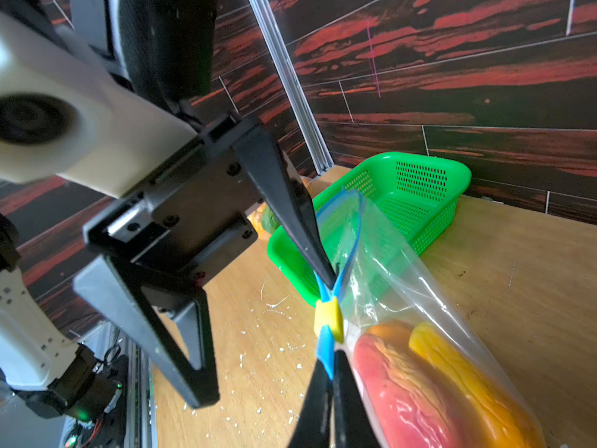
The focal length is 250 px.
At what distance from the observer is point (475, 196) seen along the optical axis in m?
0.499

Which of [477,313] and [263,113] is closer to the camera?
[477,313]

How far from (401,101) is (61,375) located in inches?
29.93

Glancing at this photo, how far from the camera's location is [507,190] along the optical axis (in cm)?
43.4

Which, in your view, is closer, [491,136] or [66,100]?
[66,100]

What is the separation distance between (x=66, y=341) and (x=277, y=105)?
0.736m

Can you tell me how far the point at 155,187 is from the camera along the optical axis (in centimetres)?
13.6

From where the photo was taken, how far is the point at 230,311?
1.905 ft

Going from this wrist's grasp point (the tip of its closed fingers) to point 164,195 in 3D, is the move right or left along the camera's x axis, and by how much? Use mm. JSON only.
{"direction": "left", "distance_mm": 77}

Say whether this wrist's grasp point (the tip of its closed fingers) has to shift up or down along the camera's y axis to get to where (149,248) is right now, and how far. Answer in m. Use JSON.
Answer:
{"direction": "up", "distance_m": 0.038}

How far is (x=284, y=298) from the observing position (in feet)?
1.751

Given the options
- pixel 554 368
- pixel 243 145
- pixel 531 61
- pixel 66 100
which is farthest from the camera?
pixel 531 61

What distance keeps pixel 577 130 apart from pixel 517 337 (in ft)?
0.905

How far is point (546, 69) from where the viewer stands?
29.3 centimetres

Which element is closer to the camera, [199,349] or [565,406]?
[199,349]

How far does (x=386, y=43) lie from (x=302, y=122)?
1.452ft

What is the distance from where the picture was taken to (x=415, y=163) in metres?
0.526

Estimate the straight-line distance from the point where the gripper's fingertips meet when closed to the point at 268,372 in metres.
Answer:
0.385

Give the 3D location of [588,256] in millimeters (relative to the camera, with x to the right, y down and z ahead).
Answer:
(418, 44, 316)

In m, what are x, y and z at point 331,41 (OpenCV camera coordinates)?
(0.081, -0.399, 0.581)

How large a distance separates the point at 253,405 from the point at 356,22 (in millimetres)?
673

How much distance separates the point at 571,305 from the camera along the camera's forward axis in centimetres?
28.8

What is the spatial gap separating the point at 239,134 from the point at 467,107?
0.449 m

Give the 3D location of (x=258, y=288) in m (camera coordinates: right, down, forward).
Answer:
(-0.089, 0.140, 0.594)

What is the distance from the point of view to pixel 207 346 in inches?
5.70

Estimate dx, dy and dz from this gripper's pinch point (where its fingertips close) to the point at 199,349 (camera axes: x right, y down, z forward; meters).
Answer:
(-0.064, 0.013, 0.048)

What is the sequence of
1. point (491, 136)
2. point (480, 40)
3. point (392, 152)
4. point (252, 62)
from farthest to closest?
1. point (252, 62)
2. point (392, 152)
3. point (491, 136)
4. point (480, 40)
